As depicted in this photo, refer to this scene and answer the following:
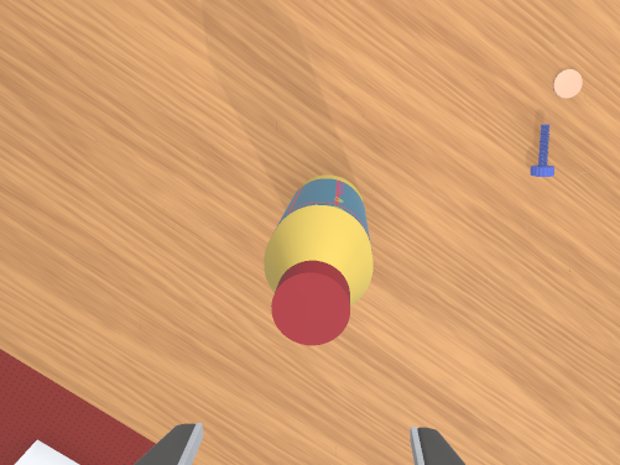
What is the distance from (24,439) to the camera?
4.381 ft

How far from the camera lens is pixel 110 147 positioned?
31.9 centimetres

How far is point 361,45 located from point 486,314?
0.693 ft

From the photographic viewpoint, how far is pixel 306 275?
0.554ft

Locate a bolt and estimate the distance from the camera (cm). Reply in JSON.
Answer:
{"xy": [542, 156], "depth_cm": 28.7}

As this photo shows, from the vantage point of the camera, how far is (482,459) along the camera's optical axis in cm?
36.8

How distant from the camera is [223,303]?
1.136 feet

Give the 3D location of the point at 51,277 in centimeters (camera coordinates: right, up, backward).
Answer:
(-19.4, -3.3, -35.1)

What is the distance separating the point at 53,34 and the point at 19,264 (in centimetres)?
16.9

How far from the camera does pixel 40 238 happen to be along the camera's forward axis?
34.2 cm

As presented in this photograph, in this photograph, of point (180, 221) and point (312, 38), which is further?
point (180, 221)

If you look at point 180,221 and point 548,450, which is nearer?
point 180,221

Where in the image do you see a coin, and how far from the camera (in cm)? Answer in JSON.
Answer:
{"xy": [567, 83], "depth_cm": 28.0}

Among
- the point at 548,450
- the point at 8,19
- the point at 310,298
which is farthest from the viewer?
the point at 548,450

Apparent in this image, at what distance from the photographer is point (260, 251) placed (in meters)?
0.332

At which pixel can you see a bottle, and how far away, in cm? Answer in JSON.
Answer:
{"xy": [317, 256], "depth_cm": 18.7}

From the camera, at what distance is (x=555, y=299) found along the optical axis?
0.325 meters

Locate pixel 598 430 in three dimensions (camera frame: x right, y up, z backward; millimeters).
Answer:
(226, -155, -353)

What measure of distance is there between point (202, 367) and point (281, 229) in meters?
0.199

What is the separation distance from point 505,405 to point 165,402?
0.269m
